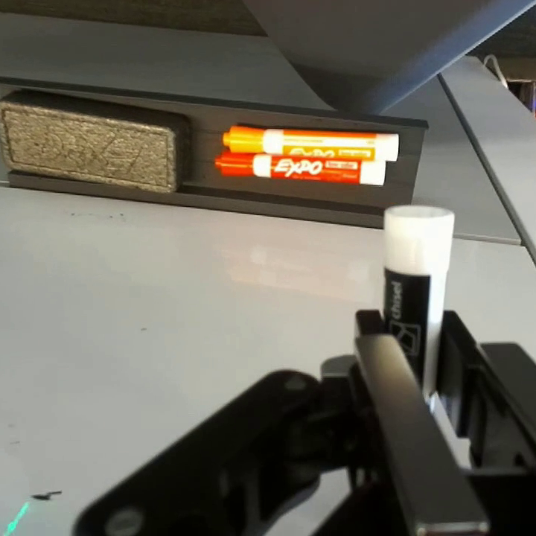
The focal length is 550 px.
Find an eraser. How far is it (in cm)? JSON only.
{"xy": [88, 142], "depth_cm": 38.3}
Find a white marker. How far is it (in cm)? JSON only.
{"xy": [418, 238], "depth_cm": 14.0}
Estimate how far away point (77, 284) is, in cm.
31.4
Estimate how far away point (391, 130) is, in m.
0.373
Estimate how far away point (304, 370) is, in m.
0.266
